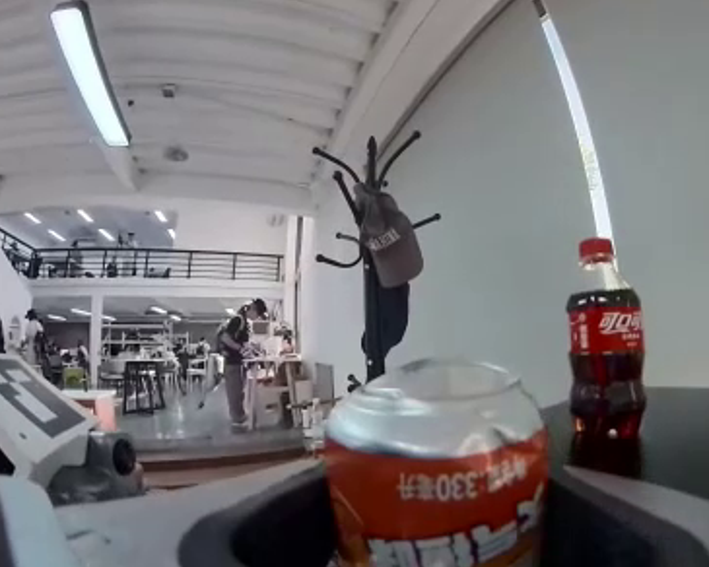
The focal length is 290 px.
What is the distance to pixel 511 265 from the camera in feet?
2.853

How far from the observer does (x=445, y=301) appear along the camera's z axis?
122.6 cm

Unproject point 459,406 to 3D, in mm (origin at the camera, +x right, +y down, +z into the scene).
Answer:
(23, 29, 61)

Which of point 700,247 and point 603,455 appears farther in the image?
point 700,247

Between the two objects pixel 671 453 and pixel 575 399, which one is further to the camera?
pixel 575 399

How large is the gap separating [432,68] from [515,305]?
1.410 m

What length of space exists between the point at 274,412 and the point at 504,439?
3.577 meters

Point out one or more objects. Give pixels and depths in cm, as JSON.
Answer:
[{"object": "cola bottle", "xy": [603, 340], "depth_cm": 15.5}, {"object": "can", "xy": [438, 529], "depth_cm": 5.0}, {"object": "coat stand", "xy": [373, 334], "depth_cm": 74.9}]

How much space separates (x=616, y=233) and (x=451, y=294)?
2.352ft

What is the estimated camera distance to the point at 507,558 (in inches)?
1.85

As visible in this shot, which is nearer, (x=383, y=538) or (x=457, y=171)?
(x=383, y=538)

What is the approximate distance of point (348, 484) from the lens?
62 millimetres

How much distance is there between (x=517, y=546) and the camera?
0.048m

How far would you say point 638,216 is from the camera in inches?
18.73

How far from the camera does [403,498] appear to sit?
53 millimetres

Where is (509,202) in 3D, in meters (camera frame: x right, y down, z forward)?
(0.514, -0.292, 0.901)

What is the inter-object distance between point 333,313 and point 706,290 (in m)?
2.506

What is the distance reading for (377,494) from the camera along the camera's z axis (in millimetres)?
56
